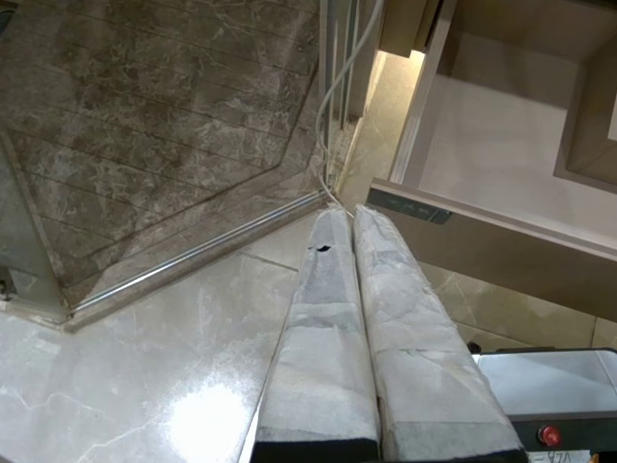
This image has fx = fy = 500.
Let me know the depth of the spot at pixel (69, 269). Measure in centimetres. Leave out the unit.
94.2
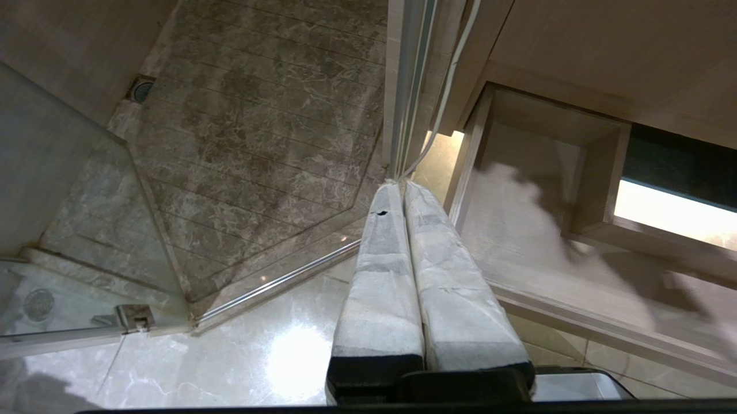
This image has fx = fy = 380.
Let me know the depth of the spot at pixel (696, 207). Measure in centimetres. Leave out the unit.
80.4
